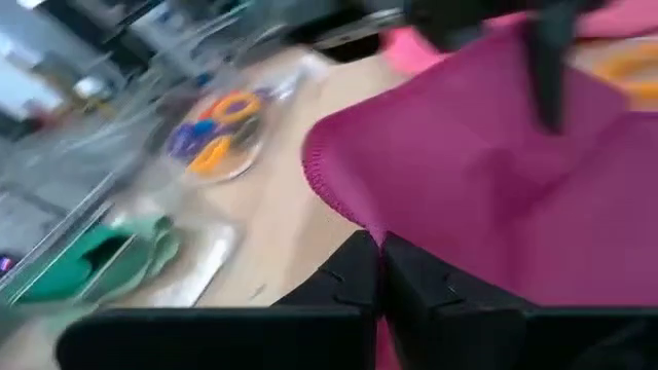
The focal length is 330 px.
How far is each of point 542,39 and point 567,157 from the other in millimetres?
65

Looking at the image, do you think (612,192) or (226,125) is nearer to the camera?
(612,192)

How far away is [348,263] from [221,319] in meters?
0.05

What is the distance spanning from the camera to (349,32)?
0.18 meters

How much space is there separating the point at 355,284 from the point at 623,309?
41 millimetres

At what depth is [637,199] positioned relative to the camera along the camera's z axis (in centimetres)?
15.4

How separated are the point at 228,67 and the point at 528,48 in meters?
0.53

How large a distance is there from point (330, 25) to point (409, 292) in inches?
6.33

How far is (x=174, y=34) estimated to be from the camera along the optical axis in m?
0.54

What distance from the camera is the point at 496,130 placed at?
14.6 centimetres

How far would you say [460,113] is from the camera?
0.14m

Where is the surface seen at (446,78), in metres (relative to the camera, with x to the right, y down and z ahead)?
(0.047, -0.046, 0.136)

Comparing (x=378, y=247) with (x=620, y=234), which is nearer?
(x=378, y=247)

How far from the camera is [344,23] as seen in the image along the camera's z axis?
18.0 centimetres

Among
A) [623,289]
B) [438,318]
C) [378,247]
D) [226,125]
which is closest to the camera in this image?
[438,318]

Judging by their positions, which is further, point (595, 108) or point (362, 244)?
point (595, 108)

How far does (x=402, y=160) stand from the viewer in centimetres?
12.7

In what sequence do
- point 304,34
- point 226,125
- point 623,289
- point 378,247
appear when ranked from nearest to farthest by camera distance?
point 378,247 → point 623,289 → point 304,34 → point 226,125

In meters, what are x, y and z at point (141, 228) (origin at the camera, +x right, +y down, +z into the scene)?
(-0.188, 0.038, 0.326)

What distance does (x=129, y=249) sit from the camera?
0.32 meters

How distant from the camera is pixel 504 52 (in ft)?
0.46

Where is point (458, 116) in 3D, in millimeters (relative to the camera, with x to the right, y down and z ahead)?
(53, -31, 139)

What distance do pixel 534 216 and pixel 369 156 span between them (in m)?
0.10
